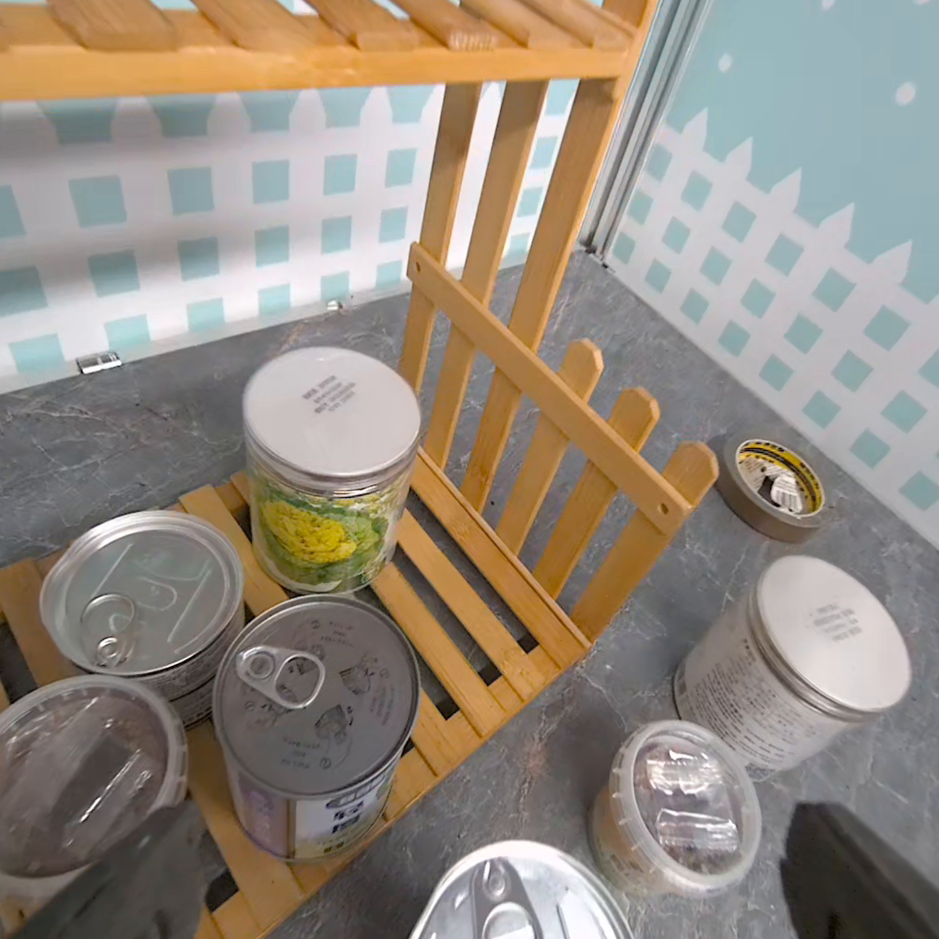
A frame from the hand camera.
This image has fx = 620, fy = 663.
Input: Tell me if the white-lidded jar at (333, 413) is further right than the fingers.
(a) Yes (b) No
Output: (b) No
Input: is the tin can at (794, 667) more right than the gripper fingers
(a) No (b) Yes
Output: (b) Yes
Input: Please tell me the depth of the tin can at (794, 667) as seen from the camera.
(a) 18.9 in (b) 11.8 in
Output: (b) 11.8 in
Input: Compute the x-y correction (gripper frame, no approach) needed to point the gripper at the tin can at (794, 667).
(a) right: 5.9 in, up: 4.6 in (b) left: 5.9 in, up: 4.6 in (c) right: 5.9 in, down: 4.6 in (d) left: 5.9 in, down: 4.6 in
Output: (c) right: 5.9 in, down: 4.6 in
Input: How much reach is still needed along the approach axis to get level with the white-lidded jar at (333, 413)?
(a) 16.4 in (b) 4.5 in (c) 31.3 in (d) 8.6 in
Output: (d) 8.6 in
